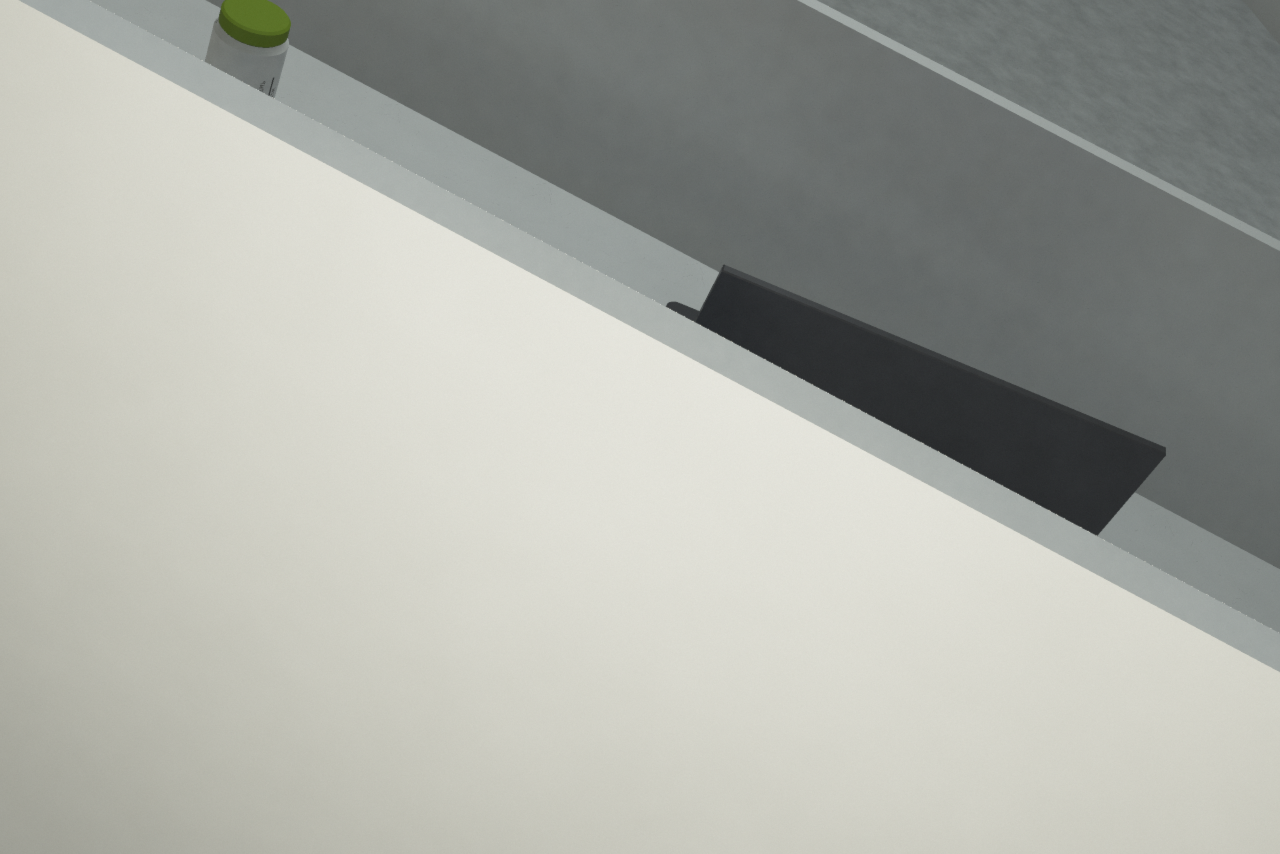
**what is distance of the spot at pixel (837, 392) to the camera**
4.2 feet

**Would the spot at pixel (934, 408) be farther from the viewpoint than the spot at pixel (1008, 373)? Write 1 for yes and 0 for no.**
0

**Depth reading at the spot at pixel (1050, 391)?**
5.7 feet

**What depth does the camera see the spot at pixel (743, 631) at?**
2.1 feet

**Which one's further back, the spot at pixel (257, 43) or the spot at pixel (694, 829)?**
The spot at pixel (257, 43)

